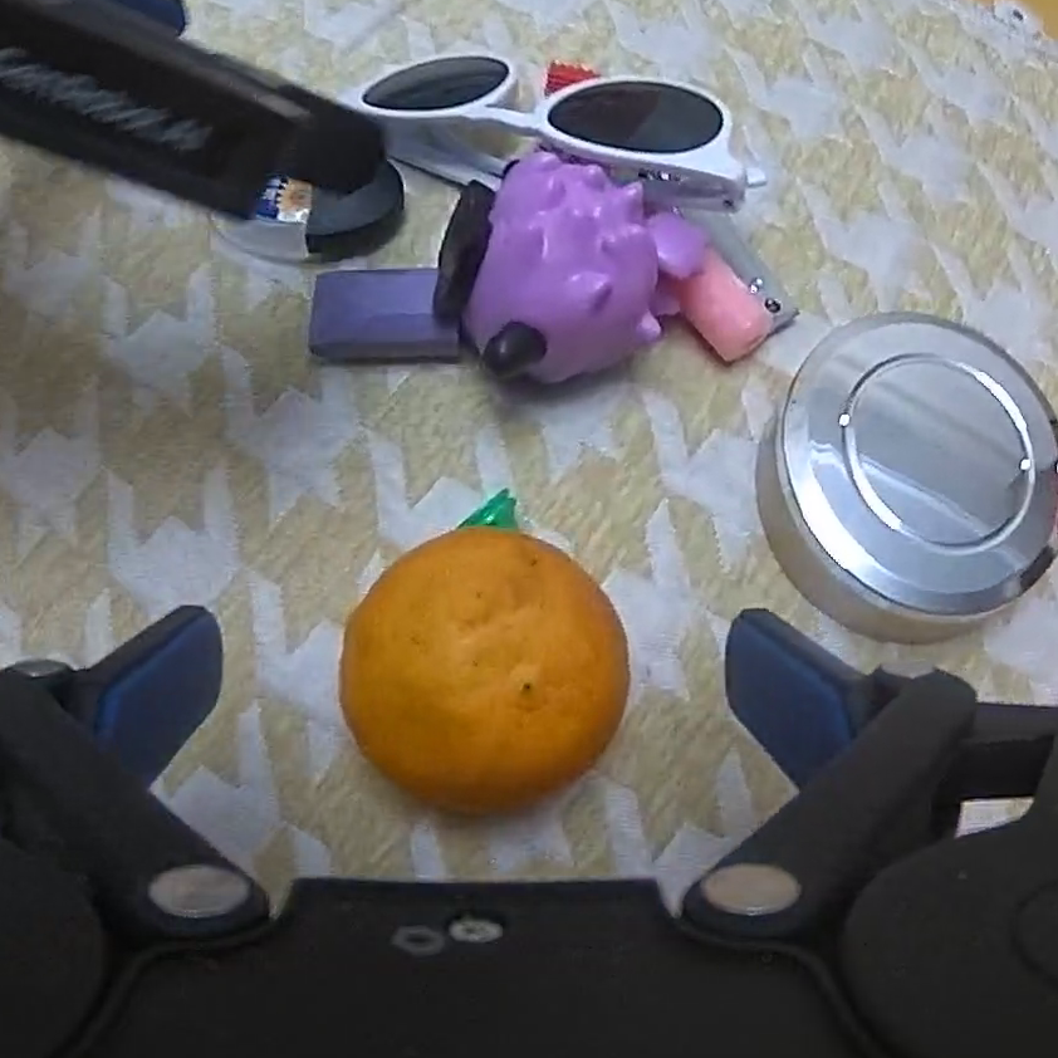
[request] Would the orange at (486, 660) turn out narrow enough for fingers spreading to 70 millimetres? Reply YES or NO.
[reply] YES
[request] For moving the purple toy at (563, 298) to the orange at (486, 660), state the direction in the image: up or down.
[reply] down
